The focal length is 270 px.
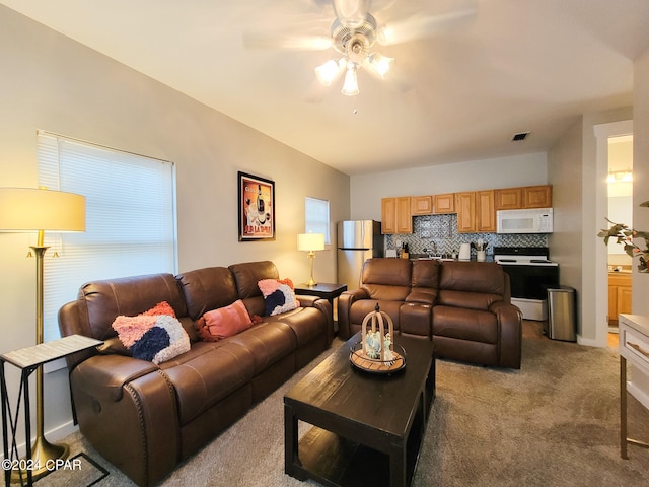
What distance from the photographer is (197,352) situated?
193 cm

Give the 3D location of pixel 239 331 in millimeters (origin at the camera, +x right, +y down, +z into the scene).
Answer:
(-754, 781, 2430)

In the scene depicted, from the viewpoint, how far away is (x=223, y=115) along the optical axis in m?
3.03

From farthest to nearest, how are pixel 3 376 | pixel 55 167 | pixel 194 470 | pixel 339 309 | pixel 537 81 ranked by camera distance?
pixel 339 309, pixel 537 81, pixel 55 167, pixel 194 470, pixel 3 376

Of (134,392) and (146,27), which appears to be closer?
(134,392)

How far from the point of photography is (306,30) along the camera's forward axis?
71.0 inches

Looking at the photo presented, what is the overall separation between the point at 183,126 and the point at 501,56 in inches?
110

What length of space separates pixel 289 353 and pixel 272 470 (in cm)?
96

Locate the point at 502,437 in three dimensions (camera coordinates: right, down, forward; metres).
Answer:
(1.16, 1.26, 1.77)

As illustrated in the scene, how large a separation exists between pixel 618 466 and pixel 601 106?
3.29 m

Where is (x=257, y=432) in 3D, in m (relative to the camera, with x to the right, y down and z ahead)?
(-0.46, 1.29, 1.86)

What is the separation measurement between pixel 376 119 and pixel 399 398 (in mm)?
2872

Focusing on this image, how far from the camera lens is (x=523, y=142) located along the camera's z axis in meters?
4.05

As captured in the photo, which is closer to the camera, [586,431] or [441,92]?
[586,431]

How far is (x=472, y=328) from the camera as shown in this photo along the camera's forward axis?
8.97 feet

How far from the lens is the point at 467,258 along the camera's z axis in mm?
4875

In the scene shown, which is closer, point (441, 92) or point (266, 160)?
point (441, 92)

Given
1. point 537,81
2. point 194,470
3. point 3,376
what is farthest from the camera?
point 537,81

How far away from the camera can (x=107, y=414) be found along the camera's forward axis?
1.51 metres

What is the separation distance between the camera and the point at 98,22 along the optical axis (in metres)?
1.76

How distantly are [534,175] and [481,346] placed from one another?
138 inches

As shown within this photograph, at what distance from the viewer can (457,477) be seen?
1.48 meters

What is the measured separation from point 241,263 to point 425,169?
4.05 meters
